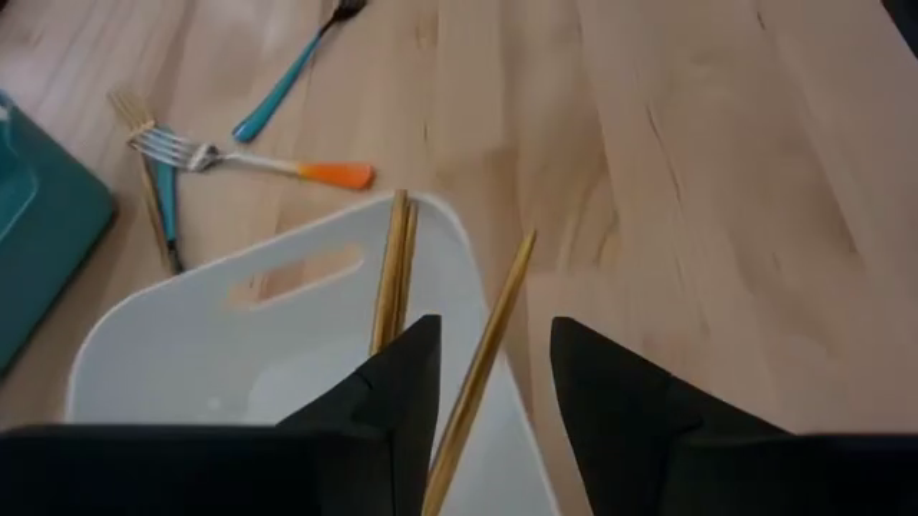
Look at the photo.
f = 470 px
For the teal bin located at (55, 199) versus the gold fork located at (132, 109) in the camera frame, the vertical direction is down.
The gold fork located at (132, 109) is out of line with the gripper, and to fix that it must be moved in the image to the right.
The sideways direction that takes the gripper away from the teal bin located at (55, 199) is right.
Sideways direction for the orange-handled fork located at (190, 155) to reach alignment with the gripper, in image terms: right.
